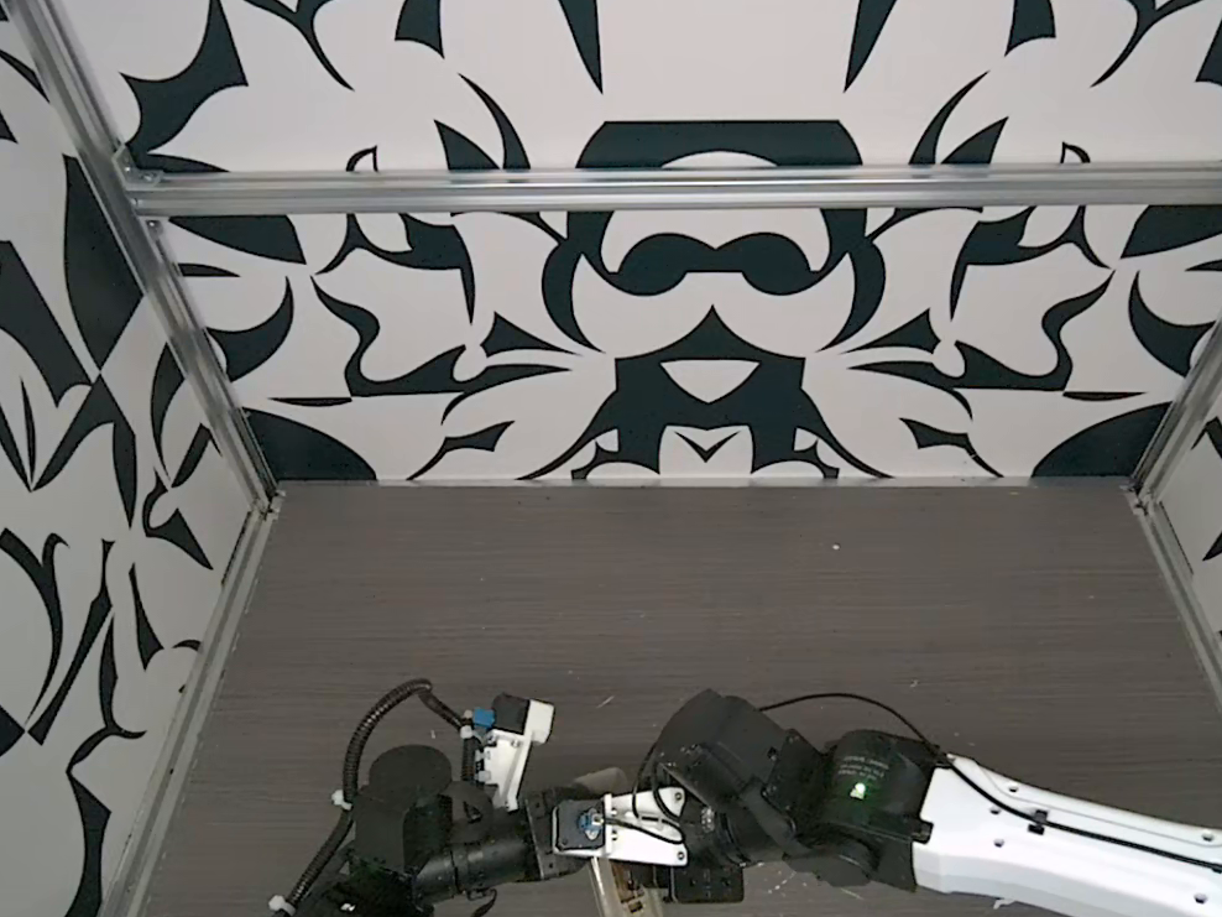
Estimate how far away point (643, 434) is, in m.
1.215
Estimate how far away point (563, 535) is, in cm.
123.9
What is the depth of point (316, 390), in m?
1.168
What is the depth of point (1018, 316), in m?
1.086
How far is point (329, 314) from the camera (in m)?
1.072
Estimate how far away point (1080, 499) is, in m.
1.237
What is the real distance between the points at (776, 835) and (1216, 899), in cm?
22.4
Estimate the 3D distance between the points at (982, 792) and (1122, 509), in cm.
86.6
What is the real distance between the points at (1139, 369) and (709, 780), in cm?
88.7
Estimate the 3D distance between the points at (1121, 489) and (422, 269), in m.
0.931
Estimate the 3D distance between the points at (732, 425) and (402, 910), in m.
0.746
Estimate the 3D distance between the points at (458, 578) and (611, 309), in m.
0.387
